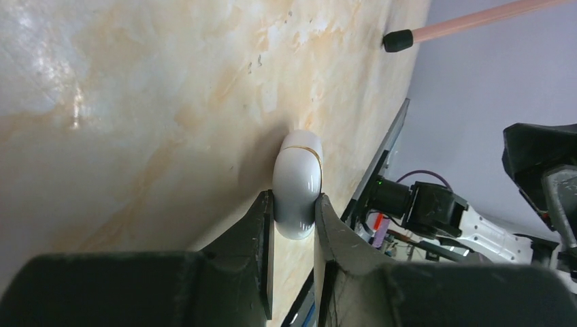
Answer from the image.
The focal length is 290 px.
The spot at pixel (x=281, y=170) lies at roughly 13.3 cm from the camera.
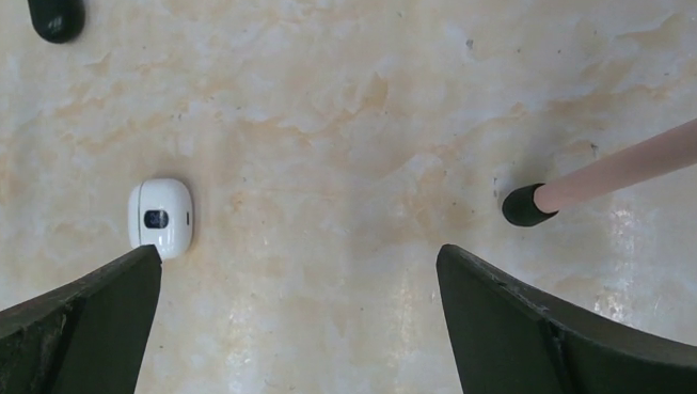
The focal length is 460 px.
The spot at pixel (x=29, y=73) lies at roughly 35.2 cm from the camera.
